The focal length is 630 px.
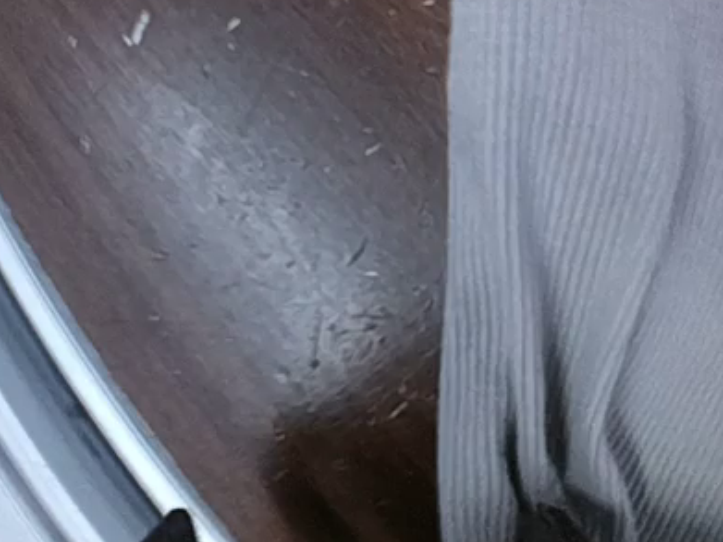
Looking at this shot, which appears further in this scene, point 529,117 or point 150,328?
point 150,328

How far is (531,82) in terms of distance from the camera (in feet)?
0.33

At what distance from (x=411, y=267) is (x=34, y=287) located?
0.09 m

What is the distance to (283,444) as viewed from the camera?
0.393 ft

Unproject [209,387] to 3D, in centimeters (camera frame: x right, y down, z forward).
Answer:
(-3.0, 2.4, 12.2)

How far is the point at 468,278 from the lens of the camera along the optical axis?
0.347 ft

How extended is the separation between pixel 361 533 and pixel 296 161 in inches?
2.89

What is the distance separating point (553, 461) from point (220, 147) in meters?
0.08

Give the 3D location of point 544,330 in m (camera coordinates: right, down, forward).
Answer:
(0.030, 0.010, 0.100)

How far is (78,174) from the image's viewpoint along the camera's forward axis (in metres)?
0.12

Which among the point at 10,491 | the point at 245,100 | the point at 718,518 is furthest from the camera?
the point at 10,491

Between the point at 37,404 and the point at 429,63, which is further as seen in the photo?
the point at 37,404

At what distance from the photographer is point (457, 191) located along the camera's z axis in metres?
0.11

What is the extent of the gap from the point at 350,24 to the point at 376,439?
0.08 meters

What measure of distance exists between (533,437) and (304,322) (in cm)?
4.6

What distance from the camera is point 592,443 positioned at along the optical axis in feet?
0.31

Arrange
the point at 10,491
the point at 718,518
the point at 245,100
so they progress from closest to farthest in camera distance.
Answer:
the point at 718,518 → the point at 245,100 → the point at 10,491

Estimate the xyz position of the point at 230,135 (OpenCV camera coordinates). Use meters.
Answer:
(-0.025, -0.025, 0.116)

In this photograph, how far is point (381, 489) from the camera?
11.6cm

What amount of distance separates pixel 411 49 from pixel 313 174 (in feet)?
0.09

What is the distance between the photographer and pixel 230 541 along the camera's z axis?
126 millimetres

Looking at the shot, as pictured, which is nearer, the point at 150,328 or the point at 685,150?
the point at 685,150

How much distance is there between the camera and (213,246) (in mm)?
119
